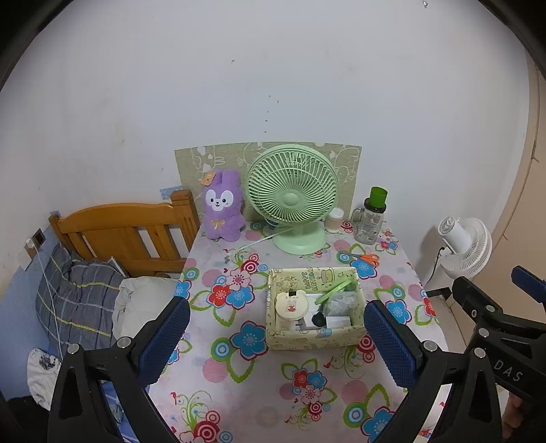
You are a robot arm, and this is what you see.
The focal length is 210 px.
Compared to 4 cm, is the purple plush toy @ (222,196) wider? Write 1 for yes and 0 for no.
1

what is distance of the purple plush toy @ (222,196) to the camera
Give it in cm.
Estimated at 60.7 cm.

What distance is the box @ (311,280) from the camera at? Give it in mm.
Approximately 465 mm.

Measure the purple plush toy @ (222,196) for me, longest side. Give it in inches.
My estimate is 8.6 in.

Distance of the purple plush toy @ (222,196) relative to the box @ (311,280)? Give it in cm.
Around 35.7 cm, point to point.

